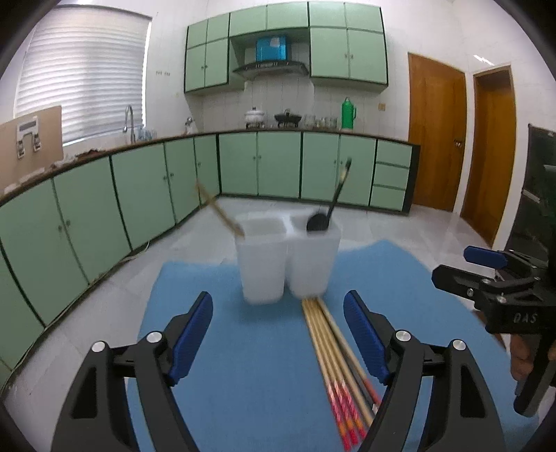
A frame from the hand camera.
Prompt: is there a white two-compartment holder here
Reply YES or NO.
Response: YES

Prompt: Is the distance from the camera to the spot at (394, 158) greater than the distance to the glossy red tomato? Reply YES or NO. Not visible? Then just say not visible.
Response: not visible

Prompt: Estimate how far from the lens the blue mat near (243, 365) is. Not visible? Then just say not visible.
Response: ~230 millimetres

